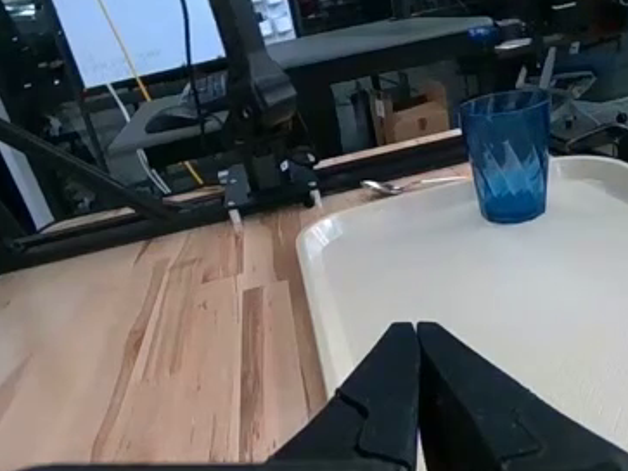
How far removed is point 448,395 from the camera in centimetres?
7.4

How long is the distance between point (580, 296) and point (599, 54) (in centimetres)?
360.0

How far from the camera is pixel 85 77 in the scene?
2962 millimetres

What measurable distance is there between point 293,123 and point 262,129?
0.072 m

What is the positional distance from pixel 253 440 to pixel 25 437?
0.574ft

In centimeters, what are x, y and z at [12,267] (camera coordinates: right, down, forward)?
(-37.3, 4.1, 73.6)

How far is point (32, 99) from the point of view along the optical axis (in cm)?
332.0

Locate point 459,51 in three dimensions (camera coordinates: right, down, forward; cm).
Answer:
(29.0, -36.6, 109.5)

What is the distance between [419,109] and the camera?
11.350 ft

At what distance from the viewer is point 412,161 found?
2.510 ft

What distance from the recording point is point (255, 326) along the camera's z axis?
0.477m

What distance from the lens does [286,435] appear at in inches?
13.64

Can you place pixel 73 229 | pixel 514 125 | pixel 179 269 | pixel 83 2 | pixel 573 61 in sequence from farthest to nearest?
pixel 573 61 → pixel 83 2 → pixel 73 229 → pixel 179 269 → pixel 514 125

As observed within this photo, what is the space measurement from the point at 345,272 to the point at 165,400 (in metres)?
0.200

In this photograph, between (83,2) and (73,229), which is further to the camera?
(83,2)

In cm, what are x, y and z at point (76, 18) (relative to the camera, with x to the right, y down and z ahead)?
(-113.8, -105.2, 284.6)

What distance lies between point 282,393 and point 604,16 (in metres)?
2.482

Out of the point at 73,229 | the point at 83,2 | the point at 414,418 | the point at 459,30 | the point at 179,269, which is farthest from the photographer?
the point at 83,2

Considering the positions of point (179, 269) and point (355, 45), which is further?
point (355, 45)

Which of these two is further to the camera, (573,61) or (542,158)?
(573,61)

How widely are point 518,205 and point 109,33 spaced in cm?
282.4

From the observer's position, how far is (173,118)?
107.9 cm

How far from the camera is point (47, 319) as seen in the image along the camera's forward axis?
1.904ft
